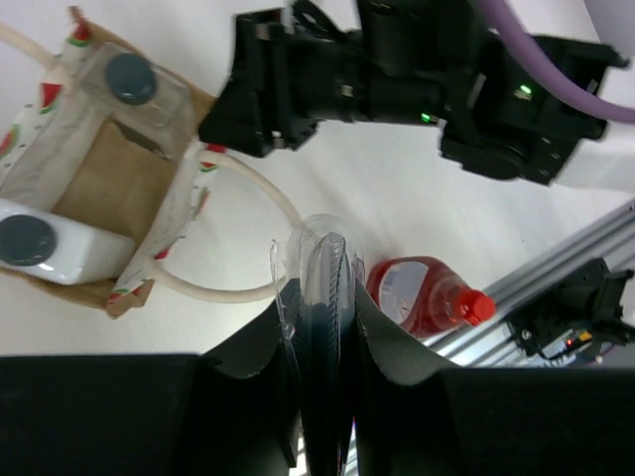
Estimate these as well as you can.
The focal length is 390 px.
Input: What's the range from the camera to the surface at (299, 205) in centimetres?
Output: 49.1 cm
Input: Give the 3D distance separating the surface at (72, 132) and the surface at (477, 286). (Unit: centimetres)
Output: 52.4 cm
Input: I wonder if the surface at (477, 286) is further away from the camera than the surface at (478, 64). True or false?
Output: true
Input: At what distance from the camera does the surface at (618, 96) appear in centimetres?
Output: 21.3 cm
